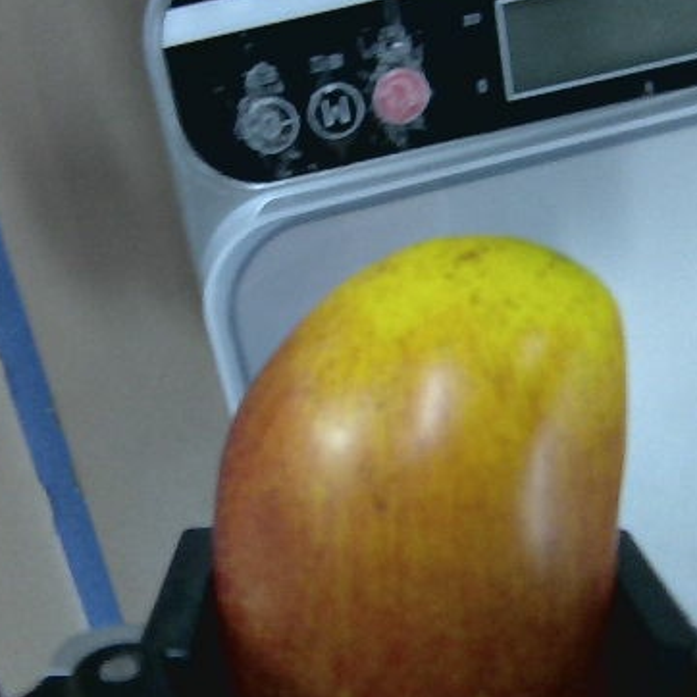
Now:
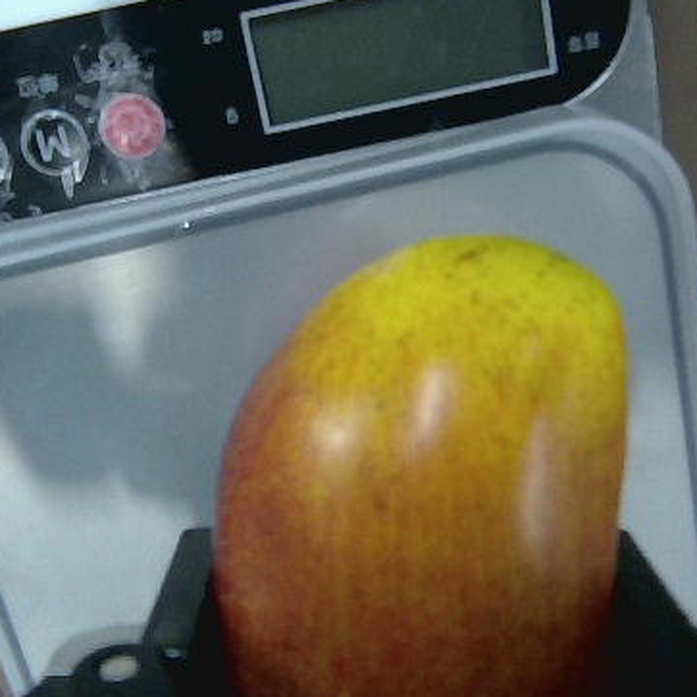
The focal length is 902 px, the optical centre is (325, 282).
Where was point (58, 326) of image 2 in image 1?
[338, 265]
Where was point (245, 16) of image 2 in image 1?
[499, 2]
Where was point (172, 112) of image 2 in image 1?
[434, 83]
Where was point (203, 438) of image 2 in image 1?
hidden
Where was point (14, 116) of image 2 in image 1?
[305, 88]
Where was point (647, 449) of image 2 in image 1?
out of view
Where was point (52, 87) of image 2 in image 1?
[339, 64]
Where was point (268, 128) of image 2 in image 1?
[510, 96]
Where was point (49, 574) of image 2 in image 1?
hidden
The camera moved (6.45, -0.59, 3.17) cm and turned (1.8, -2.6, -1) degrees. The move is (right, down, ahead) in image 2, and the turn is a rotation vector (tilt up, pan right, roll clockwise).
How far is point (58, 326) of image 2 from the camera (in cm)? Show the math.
Match in image 1: (338, 265)
Lens distortion: small
With the camera's turn undone = (338, 265) rotated by (-1.8, 2.6, 1) degrees = (379, 294)
Disparity in x = 379 - 58 = 321 px
Pixels from centre = 379 - 325 = 54 px
Depth = (focal length * move right - pixels from centre * move ahead) / disparity = (902 * 6.45 - 54 * 3.17) / 321 = (5817.9 - 171.18) / 321 = 5646.72 / 321 = 17.6 cm
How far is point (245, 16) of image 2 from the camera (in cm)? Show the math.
Match in image 1: (499, 2)
Lens distortion: small
With the camera's turn undone = (499, 2) rotated by (-1.8, 2.6, 1) degrees = (545, 34)
Disparity in x = 545 - 245 = 300 px
Pixels from centre = 545 - 325 = 220 px
Depth = (focal length * move right - pixels from centre * move ahead) / disparity = (902 * 6.45 - 220 * 3.17) / 300 = (5817.9 - 697.4) / 300 = 5120.5 / 300 = 17.1 cm
